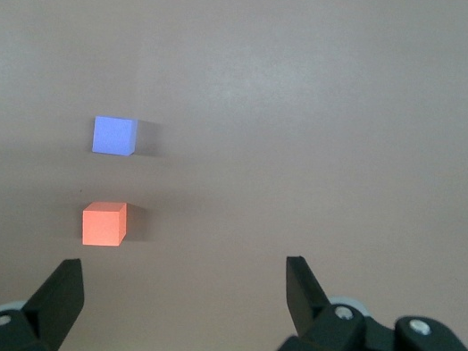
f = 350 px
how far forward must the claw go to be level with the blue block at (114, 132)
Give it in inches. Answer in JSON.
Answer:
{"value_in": 16}
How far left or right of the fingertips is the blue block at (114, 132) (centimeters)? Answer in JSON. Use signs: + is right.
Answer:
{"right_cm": -14}
